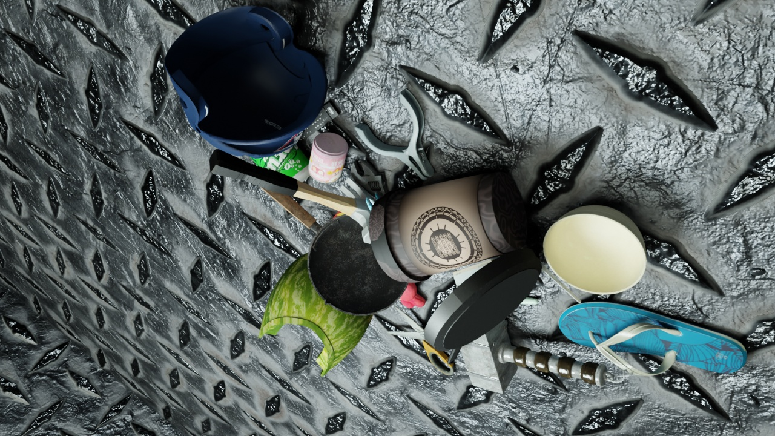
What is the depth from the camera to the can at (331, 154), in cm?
106.5
